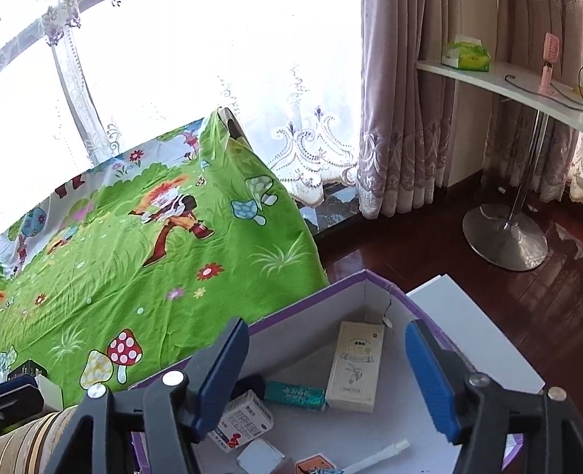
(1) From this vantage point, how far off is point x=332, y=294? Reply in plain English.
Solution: The camera sees point x=332, y=294 at a depth of 287 millimeters.
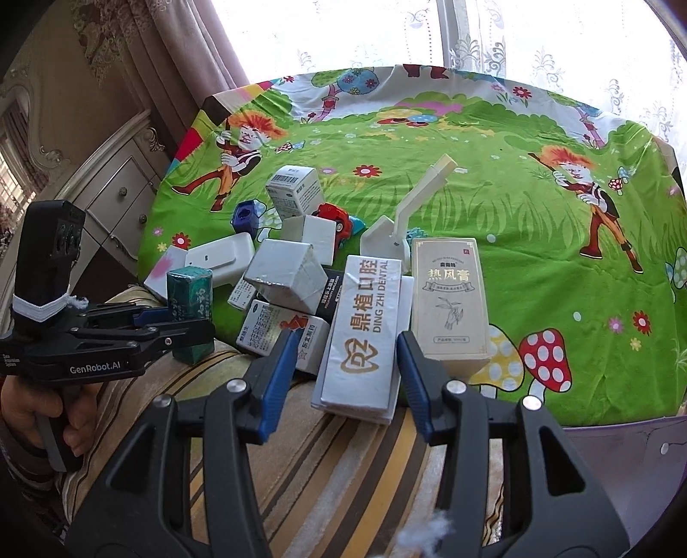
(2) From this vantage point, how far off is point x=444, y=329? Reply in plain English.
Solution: The camera sees point x=444, y=329 at a depth of 153 millimeters.
